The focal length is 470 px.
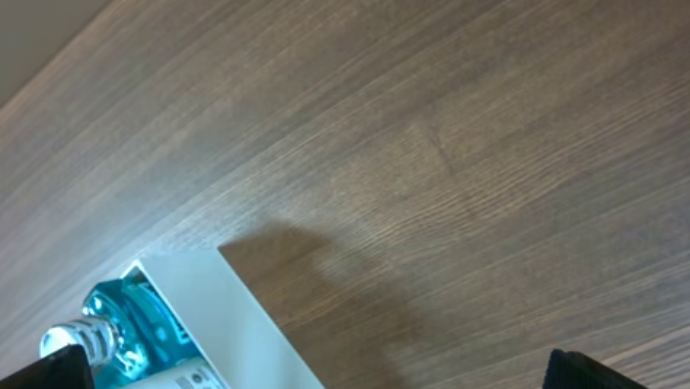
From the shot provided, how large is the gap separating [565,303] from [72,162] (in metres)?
0.498

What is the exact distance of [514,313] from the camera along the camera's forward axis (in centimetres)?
35.6

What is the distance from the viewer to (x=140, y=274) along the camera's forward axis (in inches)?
13.55

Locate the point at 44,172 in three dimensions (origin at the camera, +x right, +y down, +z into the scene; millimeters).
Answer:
(-339, -25, 518)

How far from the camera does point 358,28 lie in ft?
1.322

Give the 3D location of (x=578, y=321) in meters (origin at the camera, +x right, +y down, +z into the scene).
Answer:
(0.167, 0.091, 0.342)

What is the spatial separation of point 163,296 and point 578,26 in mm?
360

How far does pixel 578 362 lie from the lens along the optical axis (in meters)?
0.090

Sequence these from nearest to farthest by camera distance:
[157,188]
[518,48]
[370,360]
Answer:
[518,48], [370,360], [157,188]

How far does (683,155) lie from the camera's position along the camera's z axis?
32.5 cm

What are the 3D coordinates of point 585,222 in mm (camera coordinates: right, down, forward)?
(173, 20, 343)

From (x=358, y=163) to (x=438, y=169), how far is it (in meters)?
0.067

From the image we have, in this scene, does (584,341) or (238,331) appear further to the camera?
(238,331)

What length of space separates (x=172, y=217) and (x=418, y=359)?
265mm

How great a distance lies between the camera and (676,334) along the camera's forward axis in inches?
12.72

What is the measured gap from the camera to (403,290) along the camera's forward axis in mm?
383

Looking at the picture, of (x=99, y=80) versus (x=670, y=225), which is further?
(x=99, y=80)

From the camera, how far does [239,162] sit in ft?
1.431

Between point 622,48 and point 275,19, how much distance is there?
281 millimetres

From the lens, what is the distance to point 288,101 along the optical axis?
422 mm

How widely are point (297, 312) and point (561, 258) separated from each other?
217 millimetres

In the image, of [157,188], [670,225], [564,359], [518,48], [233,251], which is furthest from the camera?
[157,188]

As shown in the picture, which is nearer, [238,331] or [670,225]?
[670,225]
